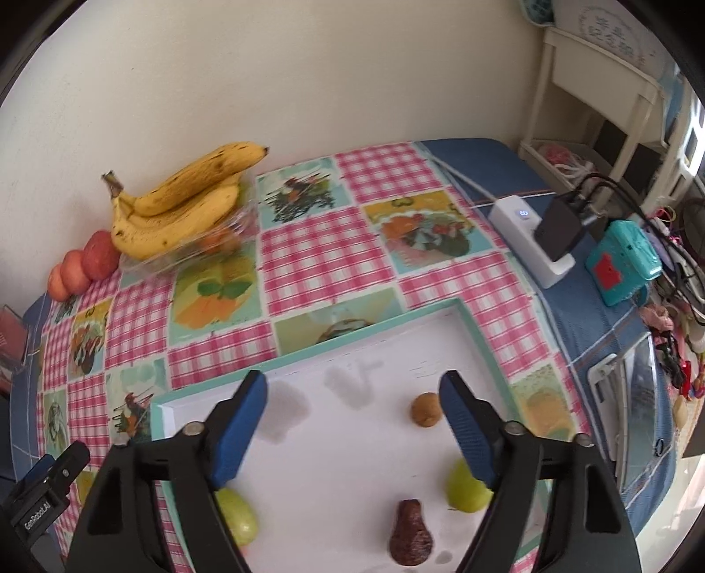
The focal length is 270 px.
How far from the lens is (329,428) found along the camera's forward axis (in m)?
0.192

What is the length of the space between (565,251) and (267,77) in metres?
0.397

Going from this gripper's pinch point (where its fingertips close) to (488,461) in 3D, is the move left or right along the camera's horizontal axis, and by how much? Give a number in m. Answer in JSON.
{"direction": "right", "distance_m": 0.038}

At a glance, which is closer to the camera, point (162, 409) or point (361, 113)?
point (162, 409)

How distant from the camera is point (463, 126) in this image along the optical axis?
1.201ft

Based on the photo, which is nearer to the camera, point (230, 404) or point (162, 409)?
point (230, 404)

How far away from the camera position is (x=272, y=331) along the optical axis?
230mm

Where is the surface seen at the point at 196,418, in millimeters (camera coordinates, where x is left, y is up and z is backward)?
(137, -103, -196)

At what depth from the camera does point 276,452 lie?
18.5 cm

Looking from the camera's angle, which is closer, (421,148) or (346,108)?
(346,108)

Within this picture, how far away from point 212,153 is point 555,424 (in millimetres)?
430

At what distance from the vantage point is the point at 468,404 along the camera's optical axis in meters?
0.081

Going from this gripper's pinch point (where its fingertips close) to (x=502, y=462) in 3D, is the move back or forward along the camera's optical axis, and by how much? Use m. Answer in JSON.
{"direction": "back", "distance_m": 0.071}

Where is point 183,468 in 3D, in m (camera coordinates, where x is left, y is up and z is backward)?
(0.044, -0.044, -0.051)

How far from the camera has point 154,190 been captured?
0.226 metres

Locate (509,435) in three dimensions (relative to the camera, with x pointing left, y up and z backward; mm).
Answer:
(-47, -40, -64)

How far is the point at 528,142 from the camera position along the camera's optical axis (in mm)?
369

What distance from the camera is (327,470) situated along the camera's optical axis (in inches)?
6.95

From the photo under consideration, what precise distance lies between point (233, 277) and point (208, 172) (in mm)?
118

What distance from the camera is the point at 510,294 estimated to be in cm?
22.9

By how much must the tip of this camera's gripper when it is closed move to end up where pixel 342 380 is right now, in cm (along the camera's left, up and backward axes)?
(0.8, -2.5, -8.0)

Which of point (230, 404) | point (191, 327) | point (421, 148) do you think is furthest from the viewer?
point (421, 148)

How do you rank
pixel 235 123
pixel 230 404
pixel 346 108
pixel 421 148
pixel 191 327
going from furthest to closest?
pixel 421 148 > pixel 346 108 > pixel 235 123 > pixel 191 327 > pixel 230 404

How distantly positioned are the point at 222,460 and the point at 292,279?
0.204 m

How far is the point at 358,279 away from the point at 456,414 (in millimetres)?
173

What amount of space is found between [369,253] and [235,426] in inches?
8.34

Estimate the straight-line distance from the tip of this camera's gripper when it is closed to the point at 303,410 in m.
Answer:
0.094
